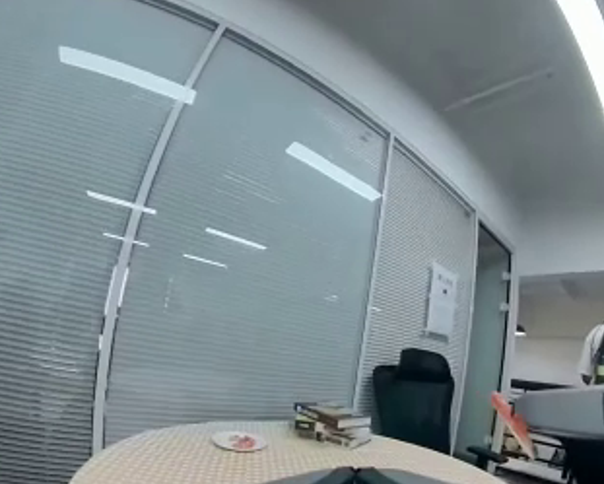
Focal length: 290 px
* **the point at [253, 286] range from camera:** 1.2 m
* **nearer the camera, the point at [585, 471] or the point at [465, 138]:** the point at [585, 471]
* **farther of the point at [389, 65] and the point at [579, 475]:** the point at [389, 65]
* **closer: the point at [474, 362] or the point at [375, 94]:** the point at [375, 94]
